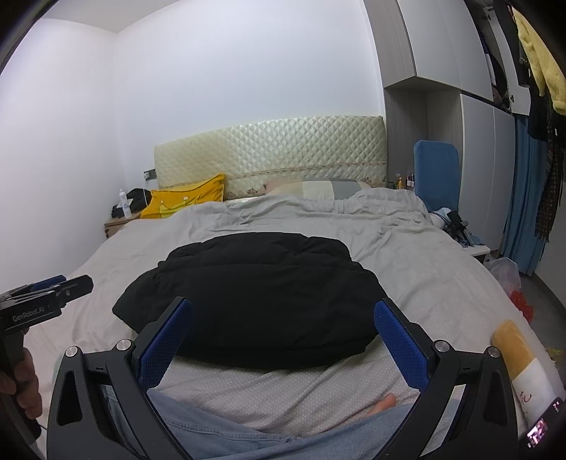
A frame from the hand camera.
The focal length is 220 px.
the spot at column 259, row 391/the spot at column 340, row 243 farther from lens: spot at column 340, row 243
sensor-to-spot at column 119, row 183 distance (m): 1.56
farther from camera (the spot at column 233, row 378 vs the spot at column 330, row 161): spot at column 330, row 161
